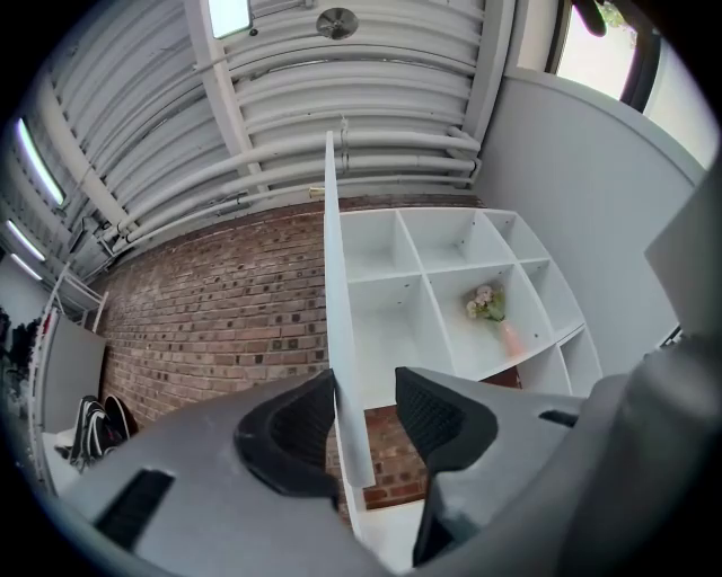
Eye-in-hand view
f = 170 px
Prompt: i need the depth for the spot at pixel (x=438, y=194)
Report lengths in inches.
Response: 50.9

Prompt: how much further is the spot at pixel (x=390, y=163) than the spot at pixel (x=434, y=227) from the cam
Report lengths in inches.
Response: 10.6

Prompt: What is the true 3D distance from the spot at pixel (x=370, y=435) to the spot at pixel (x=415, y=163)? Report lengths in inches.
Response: 60.6

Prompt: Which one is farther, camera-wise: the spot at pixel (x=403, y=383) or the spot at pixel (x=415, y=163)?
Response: spot at pixel (x=415, y=163)

